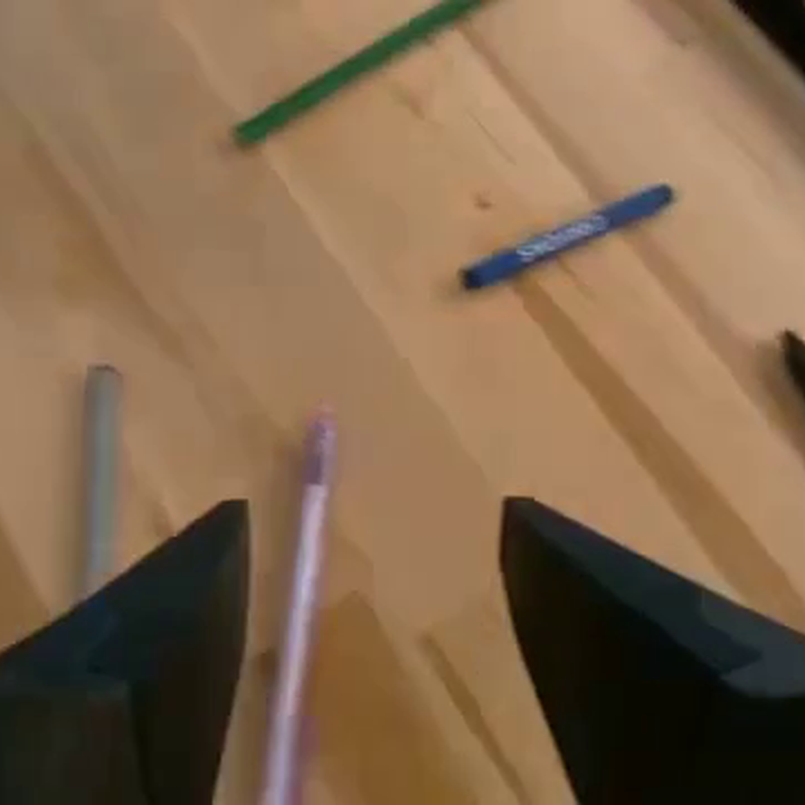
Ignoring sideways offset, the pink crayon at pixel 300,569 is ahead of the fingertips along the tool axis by 0.09m.
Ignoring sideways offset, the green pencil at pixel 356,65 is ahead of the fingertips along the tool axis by 0.19m.
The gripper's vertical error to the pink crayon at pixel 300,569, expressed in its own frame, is 0.07m down.
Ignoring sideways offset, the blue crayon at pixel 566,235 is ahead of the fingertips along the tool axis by 0.15m.
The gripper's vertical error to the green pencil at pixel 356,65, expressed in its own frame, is 0.08m up.
